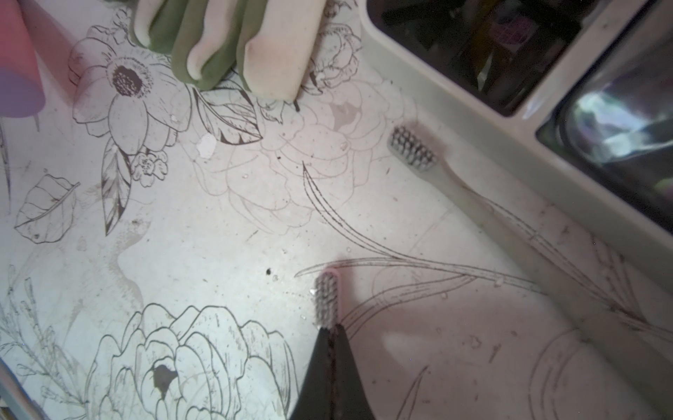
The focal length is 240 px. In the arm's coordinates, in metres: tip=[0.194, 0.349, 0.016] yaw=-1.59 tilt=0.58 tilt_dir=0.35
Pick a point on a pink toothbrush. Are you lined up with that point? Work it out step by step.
Pink toothbrush: pixel (326, 298)
Where the gripper would land: (336, 331)
Error right in the image ≈ -0.003 m
Error up in the image ≈ 0.014 m
Image right, in the arm's axes = (cos(yaw), sin(yaw)) = (cos(-1.59), sin(-1.59)) = (-0.019, -1.000)
Image up, in the arm's axes = (-sin(yaw), cos(yaw)) = (1.000, -0.019)
Move = error right × image right + error up × image up = -0.003 × (-0.019, -1.000) + 0.014 × (1.000, -0.019) = (0.014, 0.003) m
Target = tip + move = (0.194, 0.349) + (0.014, 0.003) = (0.208, 0.352) m
Length of the move = √(0.014² + 0.003²) = 0.014 m
Lined up (within 0.02 m)? 0.014 < 0.02, so yes
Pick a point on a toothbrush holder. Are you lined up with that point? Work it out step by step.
Toothbrush holder: pixel (528, 152)
Where the gripper would land: (336, 331)
Error right in the image ≈ 0.067 m
Error up in the image ≈ 0.065 m
Image right, in the arm's axes = (cos(yaw), sin(yaw)) = (cos(-1.59), sin(-1.59)) = (-0.019, -1.000)
Image up, in the arm's axes = (-sin(yaw), cos(yaw)) = (1.000, -0.019)
Move = error right × image right + error up × image up = 0.067 × (-0.019, -1.000) + 0.065 × (1.000, -0.019) = (0.064, -0.068) m
Target = tip + move = (0.194, 0.349) + (0.064, -0.068) = (0.258, 0.281) m
Length of the move = √(0.064² + (-0.068)²) = 0.093 m
Lined up (within 0.02 m)? 0.093 ≥ 0.02, so no
